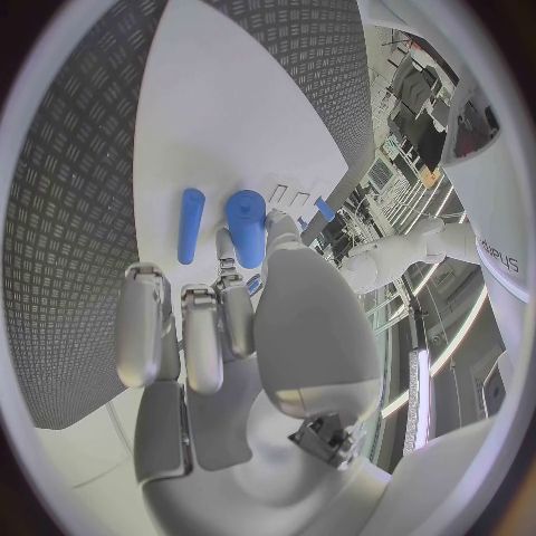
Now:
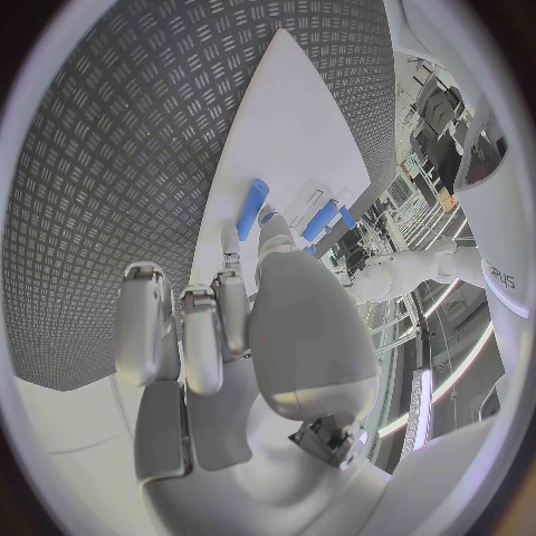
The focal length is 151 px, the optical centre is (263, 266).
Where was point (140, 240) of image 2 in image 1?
[83, 288]
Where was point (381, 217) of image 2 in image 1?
[363, 202]
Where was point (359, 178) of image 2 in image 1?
[334, 168]
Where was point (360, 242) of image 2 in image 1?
[344, 229]
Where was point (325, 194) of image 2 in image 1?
[291, 189]
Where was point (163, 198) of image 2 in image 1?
[90, 243]
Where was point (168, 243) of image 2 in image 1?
[113, 284]
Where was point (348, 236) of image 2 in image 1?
[332, 225]
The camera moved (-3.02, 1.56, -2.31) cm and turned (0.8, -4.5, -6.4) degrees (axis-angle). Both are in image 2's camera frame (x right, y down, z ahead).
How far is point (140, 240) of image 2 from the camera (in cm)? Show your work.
In image 1: (83, 288)
Lens distortion: too large to triangulate
Depth ≈ 9.5 cm
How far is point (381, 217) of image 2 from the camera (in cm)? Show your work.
In image 1: (363, 202)
Lens distortion: too large to triangulate
Depth ≈ 63.3 cm
